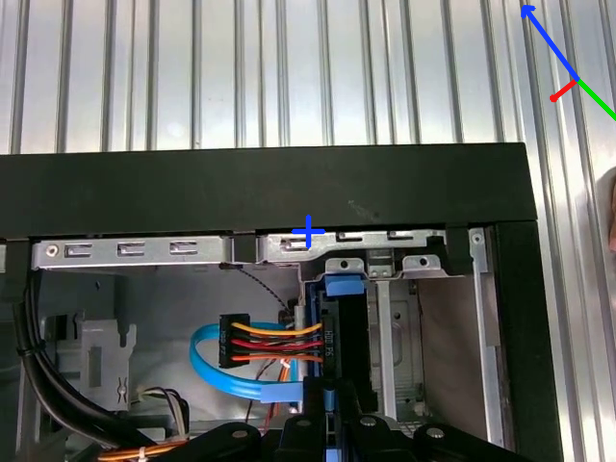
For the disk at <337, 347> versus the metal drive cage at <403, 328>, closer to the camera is the disk.
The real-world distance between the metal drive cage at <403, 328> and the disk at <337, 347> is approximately 17.0 cm.
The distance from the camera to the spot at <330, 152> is 16.2 cm.
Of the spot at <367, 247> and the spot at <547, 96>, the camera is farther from the spot at <547, 96>.
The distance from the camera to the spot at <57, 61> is 34.7 cm.
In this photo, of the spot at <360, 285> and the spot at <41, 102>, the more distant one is the spot at <41, 102>.
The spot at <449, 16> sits 36.8 cm from the camera.
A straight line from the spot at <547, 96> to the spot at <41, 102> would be 47.1 cm long.
